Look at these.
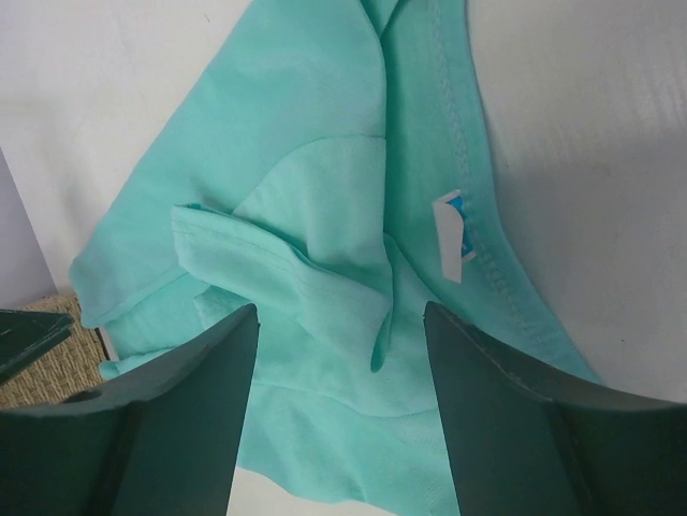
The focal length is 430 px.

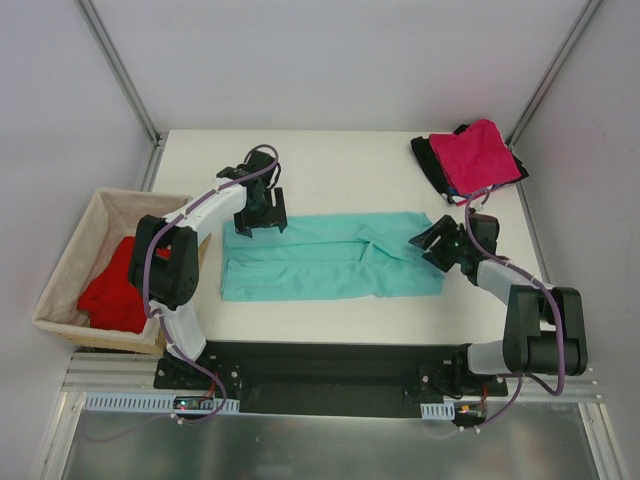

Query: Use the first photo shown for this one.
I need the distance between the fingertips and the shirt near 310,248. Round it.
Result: 6 cm
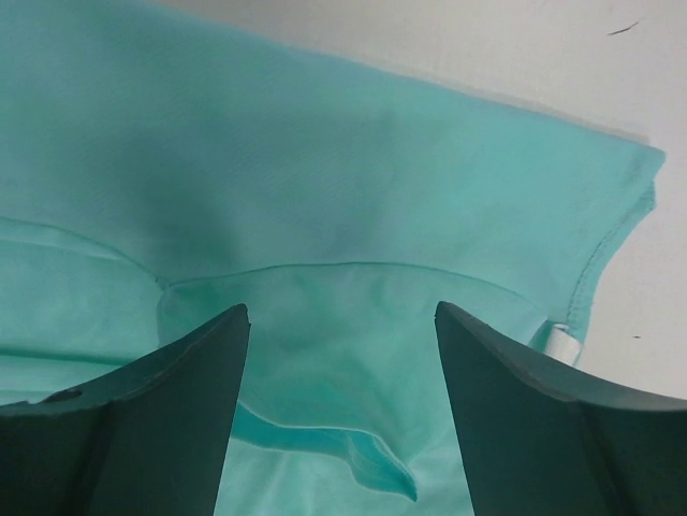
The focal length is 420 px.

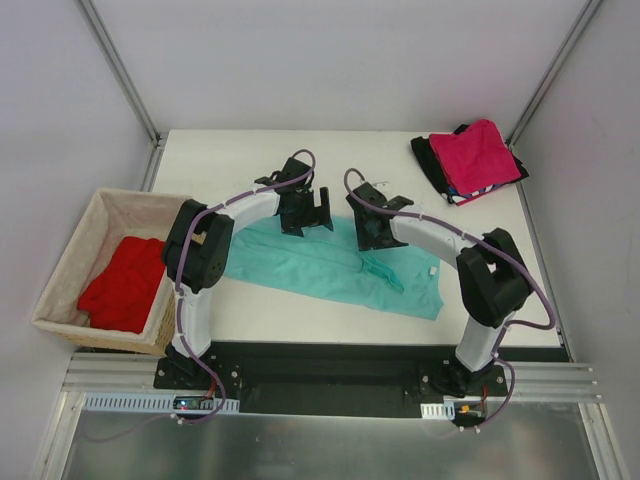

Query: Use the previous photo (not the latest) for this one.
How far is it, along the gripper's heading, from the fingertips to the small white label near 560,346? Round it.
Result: 3 cm
